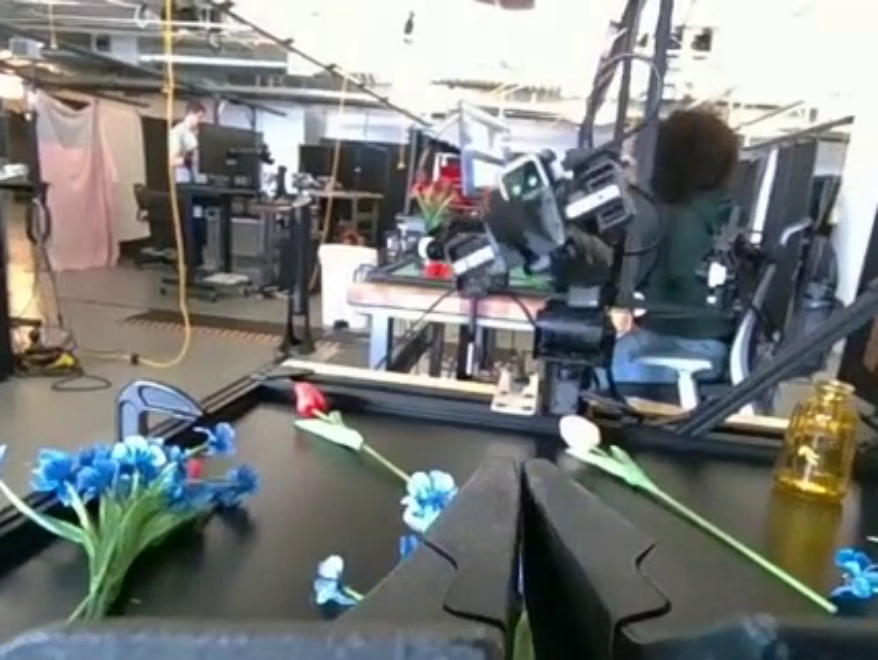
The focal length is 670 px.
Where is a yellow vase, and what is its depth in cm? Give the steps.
Location: (813, 471)
Endpoints: (807, 498), (836, 382)
Span in the image = √((836 − 807)² + (498 − 382)²) = 120 px
Real span ≈ 11.4 cm
Depth = focal length × real span / span in the image = 670 × 11.4 / 120 = 63.6 cm
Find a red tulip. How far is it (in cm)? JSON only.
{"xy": [314, 403], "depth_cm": 75.3}
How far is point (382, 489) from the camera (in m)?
0.587
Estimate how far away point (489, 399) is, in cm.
81.9
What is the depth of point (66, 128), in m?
4.902
